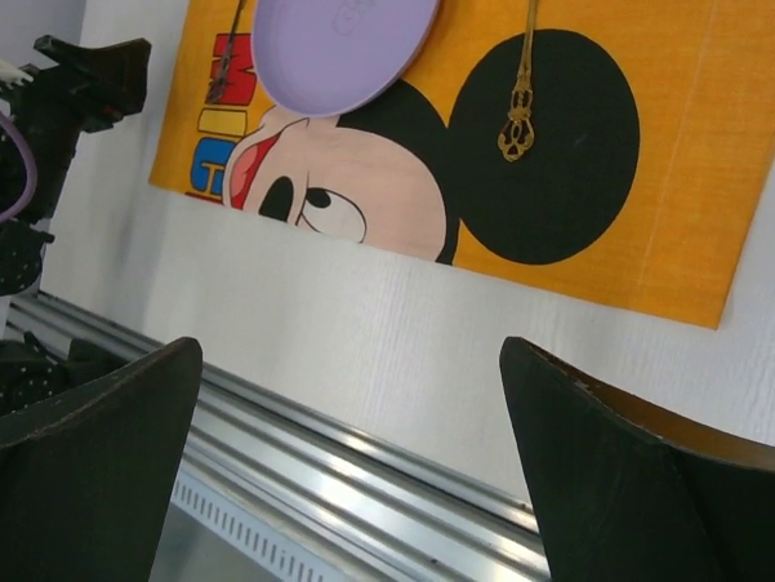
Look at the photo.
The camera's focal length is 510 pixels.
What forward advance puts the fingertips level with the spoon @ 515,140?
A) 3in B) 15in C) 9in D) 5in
C

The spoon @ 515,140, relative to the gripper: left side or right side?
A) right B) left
A

